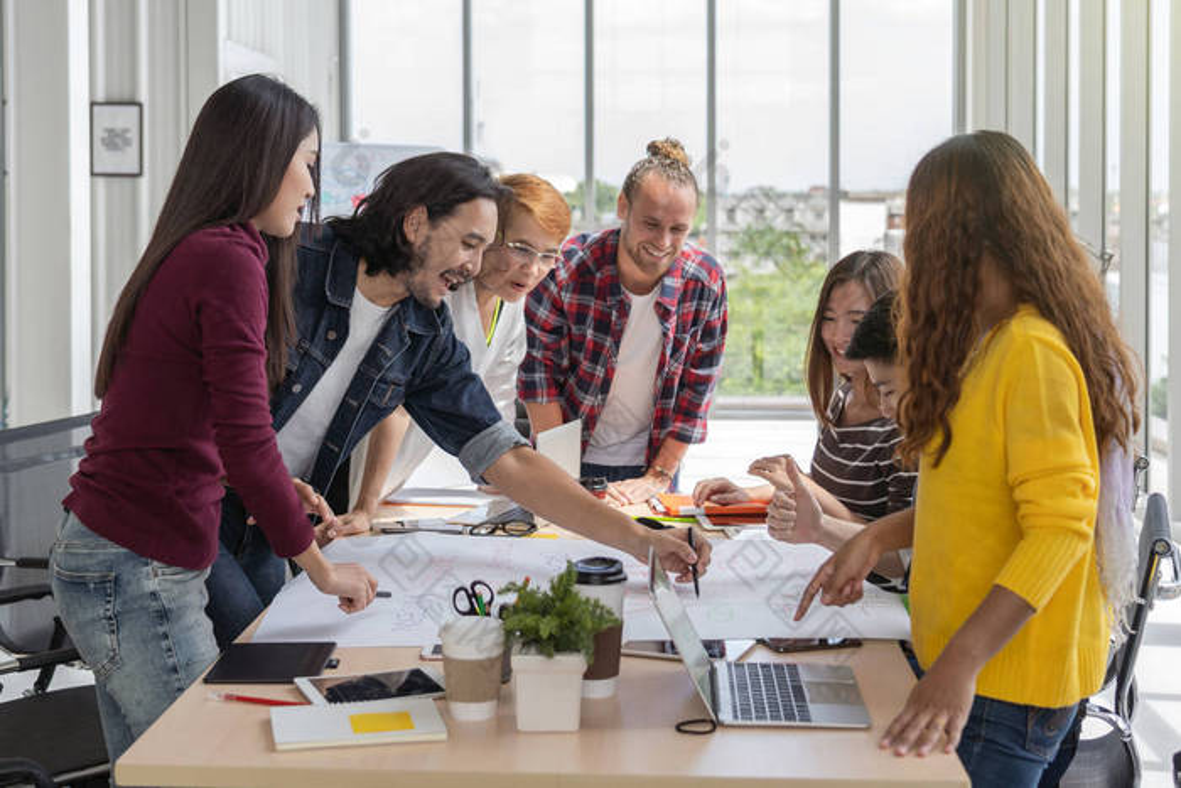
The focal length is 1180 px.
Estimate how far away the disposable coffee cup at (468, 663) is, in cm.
132.0
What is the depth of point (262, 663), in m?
1.515
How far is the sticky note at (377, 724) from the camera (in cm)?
130.9
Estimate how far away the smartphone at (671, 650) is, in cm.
158.5
